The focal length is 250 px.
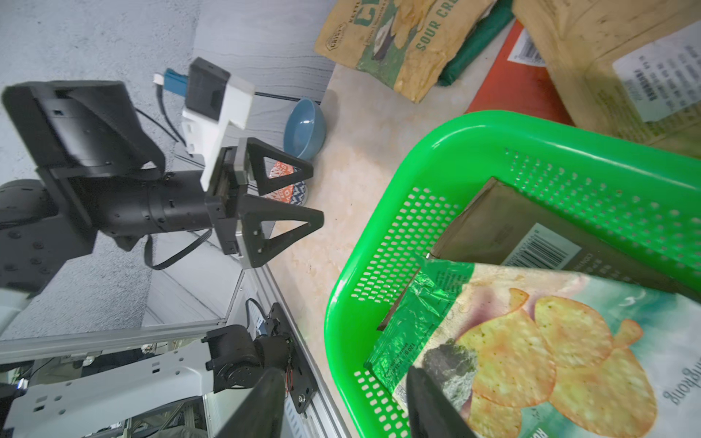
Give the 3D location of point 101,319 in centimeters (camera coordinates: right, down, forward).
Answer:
(-55.8, 18.1, 55.8)

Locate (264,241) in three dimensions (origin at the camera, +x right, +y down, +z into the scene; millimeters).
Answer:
(-77, 7, 233)

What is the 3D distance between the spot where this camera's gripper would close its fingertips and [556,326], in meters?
0.165

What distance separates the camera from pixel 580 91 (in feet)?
0.630

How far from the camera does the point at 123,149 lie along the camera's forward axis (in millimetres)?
191

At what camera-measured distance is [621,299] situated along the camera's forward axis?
5.81 inches

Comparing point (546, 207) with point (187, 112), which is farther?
point (546, 207)

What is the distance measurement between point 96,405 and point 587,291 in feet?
1.623

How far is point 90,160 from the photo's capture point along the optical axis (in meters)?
0.182

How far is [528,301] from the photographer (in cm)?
18.3

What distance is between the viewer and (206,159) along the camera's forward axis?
0.646ft

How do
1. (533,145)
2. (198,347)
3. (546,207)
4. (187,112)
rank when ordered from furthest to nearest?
(198,347), (546,207), (187,112), (533,145)

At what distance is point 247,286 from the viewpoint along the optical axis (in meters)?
0.651

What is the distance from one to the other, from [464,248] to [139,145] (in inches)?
11.64

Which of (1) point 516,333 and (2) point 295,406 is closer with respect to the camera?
(1) point 516,333

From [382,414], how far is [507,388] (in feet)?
0.360

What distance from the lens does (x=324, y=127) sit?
18.30 inches

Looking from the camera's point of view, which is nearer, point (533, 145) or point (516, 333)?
point (533, 145)

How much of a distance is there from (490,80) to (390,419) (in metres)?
0.328

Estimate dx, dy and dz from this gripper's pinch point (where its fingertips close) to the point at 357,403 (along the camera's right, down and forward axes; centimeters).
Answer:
(1.1, 10.1, 13.9)

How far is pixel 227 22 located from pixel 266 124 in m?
0.166

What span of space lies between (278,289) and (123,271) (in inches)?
13.11

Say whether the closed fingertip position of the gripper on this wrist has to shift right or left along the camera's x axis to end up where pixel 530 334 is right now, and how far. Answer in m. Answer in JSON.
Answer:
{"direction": "right", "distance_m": 0.136}

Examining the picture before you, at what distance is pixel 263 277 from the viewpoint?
1.948 feet

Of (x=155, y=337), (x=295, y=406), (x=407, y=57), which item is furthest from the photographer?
(x=155, y=337)

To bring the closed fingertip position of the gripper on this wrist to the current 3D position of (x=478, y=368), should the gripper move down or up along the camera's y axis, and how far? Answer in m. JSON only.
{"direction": "down", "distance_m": 0.053}

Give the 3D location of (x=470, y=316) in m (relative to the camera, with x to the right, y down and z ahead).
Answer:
(0.109, 0.067, 0.213)
